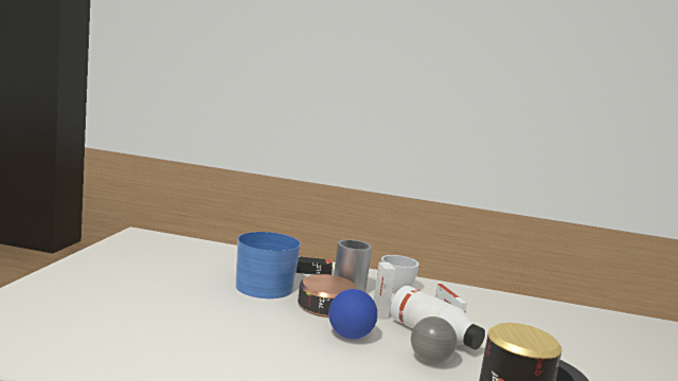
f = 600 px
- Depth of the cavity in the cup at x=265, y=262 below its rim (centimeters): 7.2
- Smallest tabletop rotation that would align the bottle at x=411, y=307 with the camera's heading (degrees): 45
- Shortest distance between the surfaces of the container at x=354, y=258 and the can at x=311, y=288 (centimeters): 0.7
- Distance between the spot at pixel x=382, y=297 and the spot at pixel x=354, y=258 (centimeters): 8.3
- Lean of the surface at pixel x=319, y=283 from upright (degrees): 90
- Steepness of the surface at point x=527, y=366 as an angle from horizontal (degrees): 90
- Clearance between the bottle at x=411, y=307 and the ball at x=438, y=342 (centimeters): 0.9
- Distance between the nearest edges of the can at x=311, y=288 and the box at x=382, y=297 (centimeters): 2.4
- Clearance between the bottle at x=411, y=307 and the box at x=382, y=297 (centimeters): 1.1
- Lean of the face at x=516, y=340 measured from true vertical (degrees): 89
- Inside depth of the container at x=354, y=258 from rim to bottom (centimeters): 7.3
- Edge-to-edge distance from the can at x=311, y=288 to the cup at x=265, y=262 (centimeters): 1.9
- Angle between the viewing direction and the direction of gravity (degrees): 78
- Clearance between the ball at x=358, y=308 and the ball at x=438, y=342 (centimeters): 4.8
